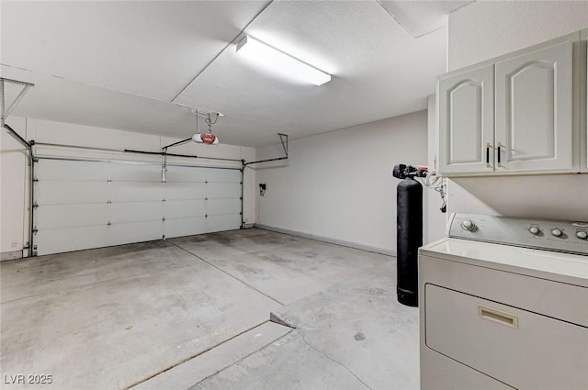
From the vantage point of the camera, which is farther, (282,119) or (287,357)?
(282,119)

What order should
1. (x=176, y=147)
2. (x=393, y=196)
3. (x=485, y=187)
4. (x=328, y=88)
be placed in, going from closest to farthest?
(x=485, y=187)
(x=328, y=88)
(x=393, y=196)
(x=176, y=147)

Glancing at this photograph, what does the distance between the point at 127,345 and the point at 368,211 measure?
4.34 metres

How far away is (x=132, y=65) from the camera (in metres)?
2.63

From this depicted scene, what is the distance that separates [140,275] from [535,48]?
484 centimetres

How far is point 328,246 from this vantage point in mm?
5512

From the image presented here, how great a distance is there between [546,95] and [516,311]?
42.7 inches

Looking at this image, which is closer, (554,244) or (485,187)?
(554,244)

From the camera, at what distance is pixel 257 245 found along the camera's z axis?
5.68 m

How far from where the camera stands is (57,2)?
1743mm

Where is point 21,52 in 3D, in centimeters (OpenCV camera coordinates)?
(-269, -141, 236)

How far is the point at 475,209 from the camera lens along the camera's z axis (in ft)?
5.38

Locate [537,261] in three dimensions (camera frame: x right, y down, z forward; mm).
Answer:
(1084, 298, 1062)

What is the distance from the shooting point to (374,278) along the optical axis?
334 centimetres

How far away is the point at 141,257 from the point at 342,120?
4.82 m

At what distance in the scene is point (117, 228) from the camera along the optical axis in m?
5.71

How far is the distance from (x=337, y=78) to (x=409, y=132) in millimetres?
2161

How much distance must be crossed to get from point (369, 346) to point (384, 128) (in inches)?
157

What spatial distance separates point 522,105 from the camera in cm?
130

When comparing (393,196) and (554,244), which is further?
(393,196)

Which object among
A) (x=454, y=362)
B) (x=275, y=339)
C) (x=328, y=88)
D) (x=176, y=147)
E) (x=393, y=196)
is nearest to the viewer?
(x=454, y=362)

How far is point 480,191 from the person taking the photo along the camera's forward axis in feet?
5.35

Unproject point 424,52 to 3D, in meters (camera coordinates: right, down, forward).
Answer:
(1.29, -1.40, 2.35)
